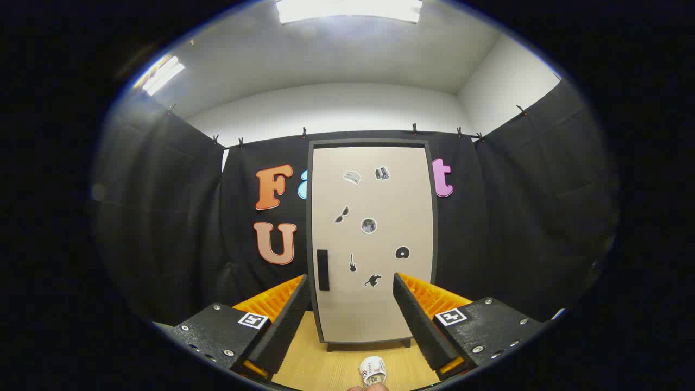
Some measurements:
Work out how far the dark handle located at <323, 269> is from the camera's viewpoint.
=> Approx. 45.1cm.
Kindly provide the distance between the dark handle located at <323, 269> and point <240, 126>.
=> Approx. 199.6cm.
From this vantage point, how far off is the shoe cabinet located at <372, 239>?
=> Approx. 47.4cm.
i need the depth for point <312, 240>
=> Approx. 48.0cm.
